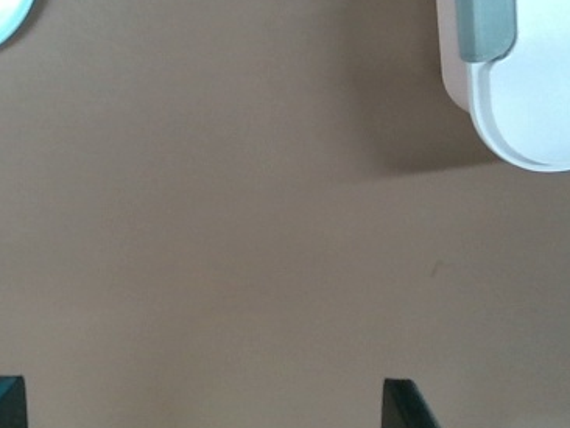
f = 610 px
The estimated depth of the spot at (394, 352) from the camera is 25.7 inches.
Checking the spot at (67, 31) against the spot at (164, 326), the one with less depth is the spot at (67, 31).
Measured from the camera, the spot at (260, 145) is 22.5 inches away.
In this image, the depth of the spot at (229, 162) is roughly 22.6 inches.
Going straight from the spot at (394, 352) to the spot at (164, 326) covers 9.6 inches.
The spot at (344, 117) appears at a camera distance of 22.5 inches.
